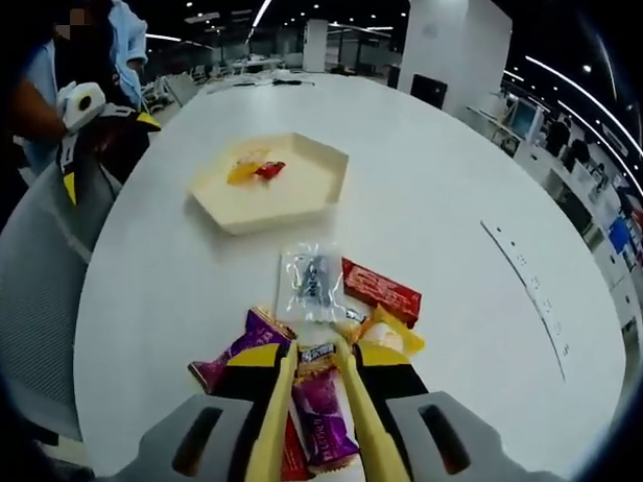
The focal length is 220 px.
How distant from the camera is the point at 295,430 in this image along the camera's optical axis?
105 mm

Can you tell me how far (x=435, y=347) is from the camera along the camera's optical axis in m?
0.159

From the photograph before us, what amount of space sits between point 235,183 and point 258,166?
0.040 meters

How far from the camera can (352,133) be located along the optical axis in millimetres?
442

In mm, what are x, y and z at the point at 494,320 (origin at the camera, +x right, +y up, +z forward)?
(189, -85, 174)

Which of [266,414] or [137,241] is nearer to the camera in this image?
[266,414]

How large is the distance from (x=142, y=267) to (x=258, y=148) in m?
0.251

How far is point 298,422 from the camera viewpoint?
0.111 m

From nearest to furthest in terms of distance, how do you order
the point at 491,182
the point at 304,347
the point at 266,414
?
the point at 266,414 < the point at 304,347 < the point at 491,182

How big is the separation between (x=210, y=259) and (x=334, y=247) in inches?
5.02

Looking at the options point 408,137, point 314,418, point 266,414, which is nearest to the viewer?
point 266,414

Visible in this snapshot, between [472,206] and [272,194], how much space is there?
31.6 centimetres

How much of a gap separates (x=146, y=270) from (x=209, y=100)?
0.851m

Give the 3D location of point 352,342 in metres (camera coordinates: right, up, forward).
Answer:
(0.023, -0.076, 0.152)

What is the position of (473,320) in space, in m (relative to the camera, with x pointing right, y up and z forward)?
(0.155, -0.080, 0.176)

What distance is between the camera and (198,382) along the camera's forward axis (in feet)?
0.416

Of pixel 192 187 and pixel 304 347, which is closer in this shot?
pixel 304 347

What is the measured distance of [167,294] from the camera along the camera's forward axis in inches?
6.81

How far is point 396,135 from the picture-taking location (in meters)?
0.470

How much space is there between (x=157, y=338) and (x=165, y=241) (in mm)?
119

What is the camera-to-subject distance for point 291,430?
104 mm

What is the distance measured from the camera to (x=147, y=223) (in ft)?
0.761

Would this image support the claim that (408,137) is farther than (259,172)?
Yes
